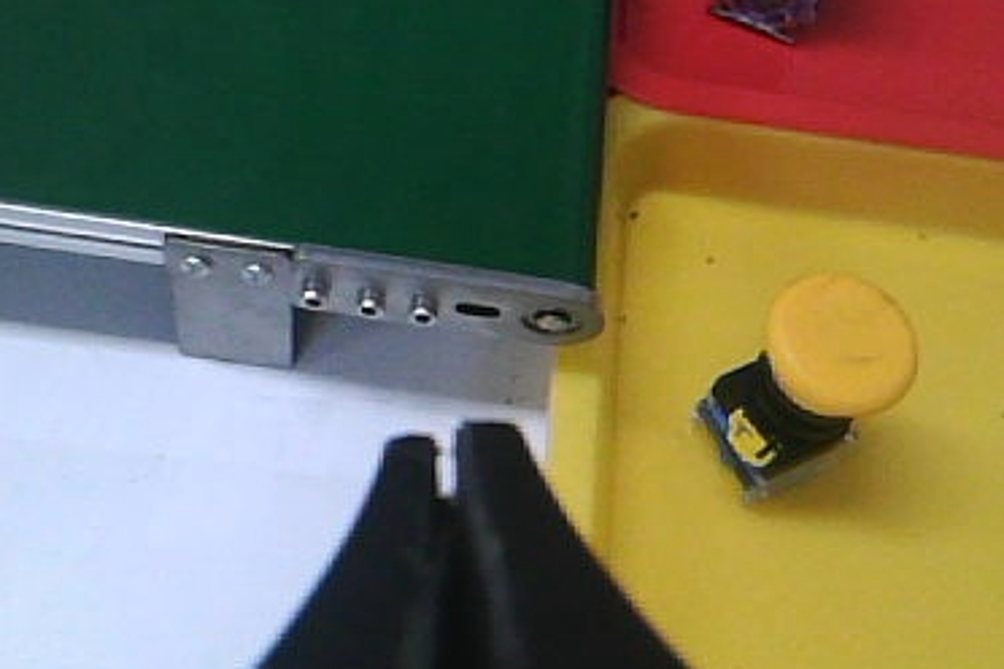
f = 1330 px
What would you say the width of the yellow button is?
About 36mm
